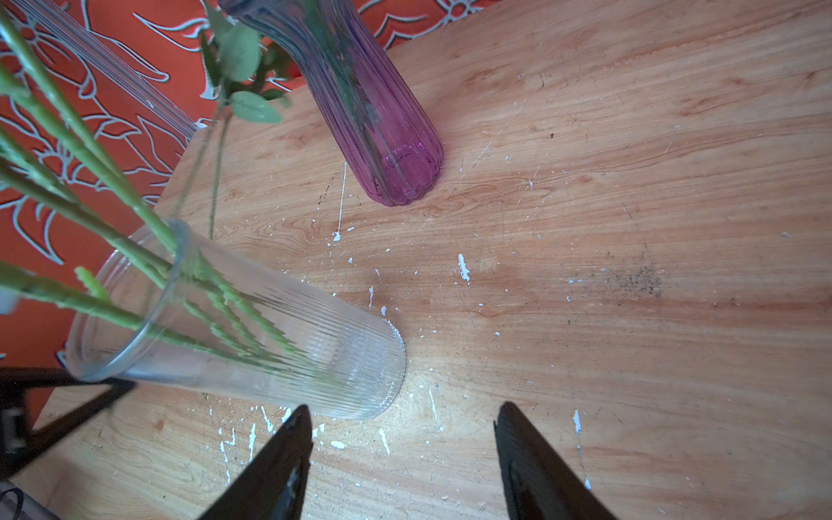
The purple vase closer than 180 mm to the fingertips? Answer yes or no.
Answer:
no
